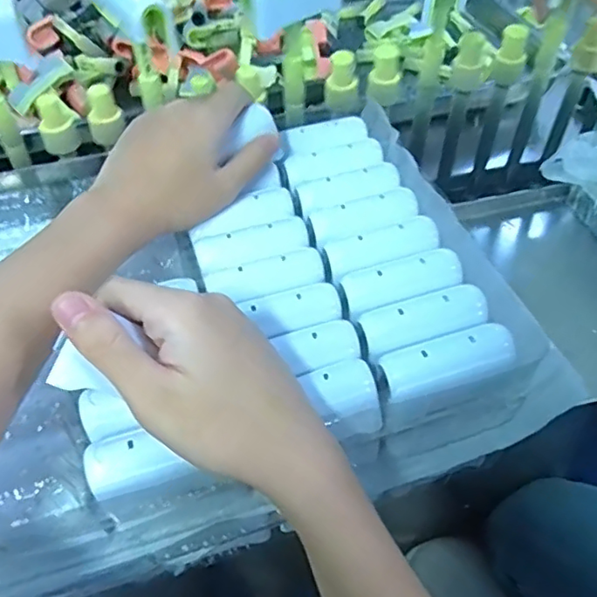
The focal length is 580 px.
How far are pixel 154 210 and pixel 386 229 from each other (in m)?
0.147

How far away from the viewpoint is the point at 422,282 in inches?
13.77

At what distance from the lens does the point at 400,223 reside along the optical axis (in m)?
0.379

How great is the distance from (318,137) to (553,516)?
404 mm

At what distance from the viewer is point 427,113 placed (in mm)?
515

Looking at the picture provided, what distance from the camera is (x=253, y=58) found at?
67.0 centimetres

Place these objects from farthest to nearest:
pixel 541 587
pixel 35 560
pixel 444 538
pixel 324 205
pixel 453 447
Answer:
pixel 444 538, pixel 541 587, pixel 324 205, pixel 453 447, pixel 35 560

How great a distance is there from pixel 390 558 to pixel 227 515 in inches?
4.99

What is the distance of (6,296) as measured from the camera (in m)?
0.272

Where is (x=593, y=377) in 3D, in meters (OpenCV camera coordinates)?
(0.295, 0.079, 0.577)

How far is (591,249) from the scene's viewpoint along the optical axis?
0.611 metres

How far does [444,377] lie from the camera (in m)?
0.319

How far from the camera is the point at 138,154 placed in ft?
1.158

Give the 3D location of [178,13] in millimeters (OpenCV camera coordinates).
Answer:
(-146, -346, 701)

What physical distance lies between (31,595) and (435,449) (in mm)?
250

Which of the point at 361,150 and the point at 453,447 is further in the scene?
the point at 361,150

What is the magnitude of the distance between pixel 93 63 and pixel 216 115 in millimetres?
375

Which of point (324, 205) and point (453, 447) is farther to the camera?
point (324, 205)

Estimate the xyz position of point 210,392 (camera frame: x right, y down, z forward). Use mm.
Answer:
(-37, 40, 245)

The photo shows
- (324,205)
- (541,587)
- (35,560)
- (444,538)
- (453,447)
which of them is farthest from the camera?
(444,538)

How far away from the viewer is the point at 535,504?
548 millimetres

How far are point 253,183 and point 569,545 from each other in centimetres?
42.5
